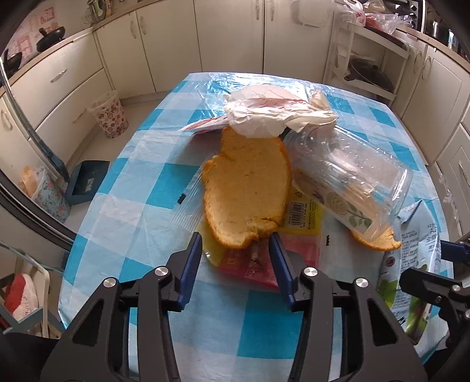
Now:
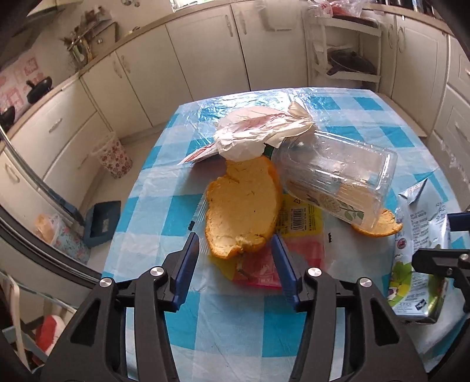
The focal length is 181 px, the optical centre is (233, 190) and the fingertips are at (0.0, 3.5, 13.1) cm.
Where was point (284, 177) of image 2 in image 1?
[294, 165]
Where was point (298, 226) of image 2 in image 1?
[296, 221]
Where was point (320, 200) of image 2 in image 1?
[326, 198]
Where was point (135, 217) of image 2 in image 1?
[121, 180]
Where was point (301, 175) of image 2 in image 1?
[313, 167]
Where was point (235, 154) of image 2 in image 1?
[249, 128]
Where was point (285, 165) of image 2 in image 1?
[298, 153]
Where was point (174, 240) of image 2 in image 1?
[158, 211]
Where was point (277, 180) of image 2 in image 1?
[289, 166]
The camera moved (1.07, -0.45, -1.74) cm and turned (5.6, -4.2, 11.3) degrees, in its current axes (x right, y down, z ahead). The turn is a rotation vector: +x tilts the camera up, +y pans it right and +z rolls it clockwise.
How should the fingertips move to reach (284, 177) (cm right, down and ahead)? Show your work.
Same point in image 1: (294, 165)
Lens distortion: small
Corrected for the turn = (294, 165) rotated by (-5.6, 4.2, -11.3) degrees = (304, 169)
Disparity in x = 304 - 284 = 20 px
Pixels from centre = 304 - 233 = 71 px
Depth = (focal length × move right - pixels from centre × move ahead) / disparity = (181 × 1.07 - 71 × (-1.74)) / 20 = (193.67 - (-123.54)) / 20 = 317.21 / 20 = 15.9 cm
Right of the camera = (x - centre x) × depth / focal length = (284 - 233) × 15.9 / 181 = 4.5 cm
Down from the camera = (y - centre y) × depth / focal length = (177 - 190) × 15.9 / 181 = -1.1 cm
Offset = (right, down, depth) - fingertips = (4.5, -1.1, 15.9) - (0.0, 3.5, 13.1) = (4.5, -4.6, 2.8) cm
Between the fingers? no
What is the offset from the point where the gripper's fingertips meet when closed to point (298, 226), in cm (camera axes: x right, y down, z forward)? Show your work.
Same point in image 1: (296, 221)
Lens distortion: small
Corrected for the turn = (296, 221) rotated by (-5.6, 4.2, -11.3) degrees = (320, 226)
Disparity in x = 320 - 298 = 22 px
Pixels from centre = 320 - 233 = 87 px
Depth = (focal length × move right - pixels from centre × move ahead) / disparity = (181 × 1.07 - 87 × (-1.74)) / 22 = (193.67 - (-151.38)) / 22 = 345.05 / 22 = 15.7 cm
Right of the camera ≈ 5.9 cm
Down from the camera ≈ 3.2 cm
Offset = (right, down, depth) - fingertips = (5.9, 3.2, 15.7) - (0.0, 3.5, 13.1) = (5.9, -0.3, 2.6) cm
Between the fingers? no
